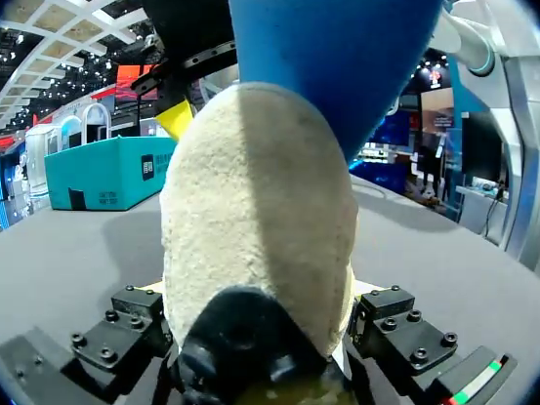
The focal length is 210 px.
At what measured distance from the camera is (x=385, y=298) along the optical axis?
0.064 metres

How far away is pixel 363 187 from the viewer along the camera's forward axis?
1.696 ft

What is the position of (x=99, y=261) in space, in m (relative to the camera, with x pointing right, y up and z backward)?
(-0.190, -0.064, -0.164)

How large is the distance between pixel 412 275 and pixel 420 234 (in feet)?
0.371

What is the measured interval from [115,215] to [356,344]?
39.9 centimetres

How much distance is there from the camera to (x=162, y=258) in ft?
0.619

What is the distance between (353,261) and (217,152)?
7.08 inches

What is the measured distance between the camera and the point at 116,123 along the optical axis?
13.926 feet

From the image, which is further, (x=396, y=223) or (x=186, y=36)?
(x=396, y=223)

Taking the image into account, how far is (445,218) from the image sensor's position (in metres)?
0.284

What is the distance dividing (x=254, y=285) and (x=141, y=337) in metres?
0.043

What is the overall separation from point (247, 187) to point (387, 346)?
66mm

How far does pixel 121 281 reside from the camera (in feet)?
0.464

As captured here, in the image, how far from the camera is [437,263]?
0.524ft

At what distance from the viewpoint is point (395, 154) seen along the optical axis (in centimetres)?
247.0

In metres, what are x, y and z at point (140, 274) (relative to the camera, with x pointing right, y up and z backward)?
(-0.121, -0.067, -0.156)

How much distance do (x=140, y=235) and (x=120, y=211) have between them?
149 mm

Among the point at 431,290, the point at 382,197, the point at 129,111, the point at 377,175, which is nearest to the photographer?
the point at 431,290

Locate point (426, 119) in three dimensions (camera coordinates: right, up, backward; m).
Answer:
(2.985, 1.602, -2.881)

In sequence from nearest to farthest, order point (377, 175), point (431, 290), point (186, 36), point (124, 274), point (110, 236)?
point (186, 36)
point (431, 290)
point (124, 274)
point (110, 236)
point (377, 175)

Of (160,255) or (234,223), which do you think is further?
(160,255)

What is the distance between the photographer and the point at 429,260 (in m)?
0.169

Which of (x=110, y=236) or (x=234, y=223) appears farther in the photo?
(x=110, y=236)
